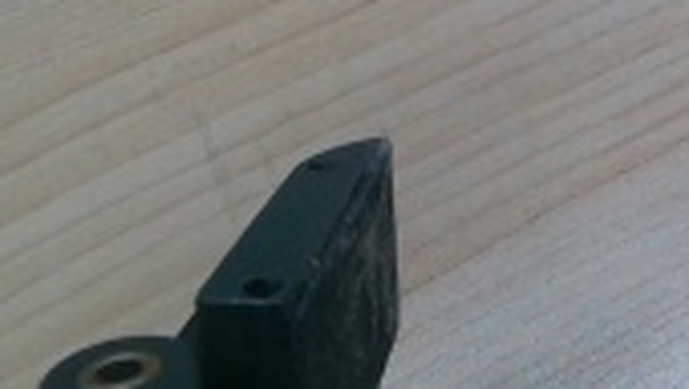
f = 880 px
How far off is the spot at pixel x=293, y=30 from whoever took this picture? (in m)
I'd say 0.190 m.
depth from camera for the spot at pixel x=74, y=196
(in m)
Close to 0.180 m.
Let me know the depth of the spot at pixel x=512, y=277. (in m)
About 0.150 m from the camera.
